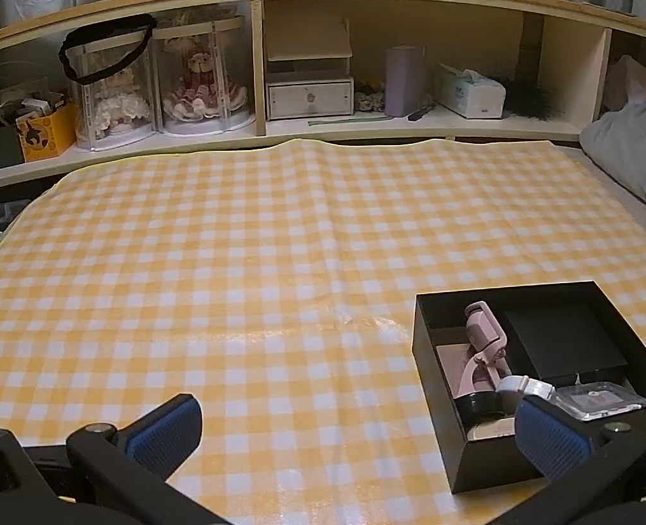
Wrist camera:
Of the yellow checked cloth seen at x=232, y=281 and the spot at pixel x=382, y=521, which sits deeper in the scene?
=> the yellow checked cloth seen at x=232, y=281
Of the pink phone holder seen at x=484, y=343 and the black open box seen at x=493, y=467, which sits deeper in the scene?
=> the pink phone holder
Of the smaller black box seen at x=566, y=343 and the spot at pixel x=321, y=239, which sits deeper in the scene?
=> the spot at pixel x=321, y=239
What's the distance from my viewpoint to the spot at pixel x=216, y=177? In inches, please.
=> ~28.8 in
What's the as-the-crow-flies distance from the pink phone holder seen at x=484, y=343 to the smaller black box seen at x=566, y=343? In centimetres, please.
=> ~8.4 cm
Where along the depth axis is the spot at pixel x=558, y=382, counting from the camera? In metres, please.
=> ~0.363 m
